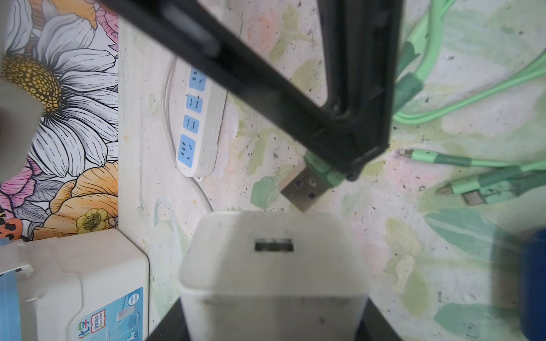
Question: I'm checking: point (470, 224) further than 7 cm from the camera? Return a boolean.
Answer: True

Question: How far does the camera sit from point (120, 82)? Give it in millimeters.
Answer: 461 mm

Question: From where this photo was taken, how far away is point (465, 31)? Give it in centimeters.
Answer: 12.5 cm

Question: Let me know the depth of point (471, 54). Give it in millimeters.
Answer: 124 mm

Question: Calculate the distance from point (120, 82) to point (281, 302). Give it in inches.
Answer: 22.5 in

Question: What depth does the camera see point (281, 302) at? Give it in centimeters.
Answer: 5.7 cm

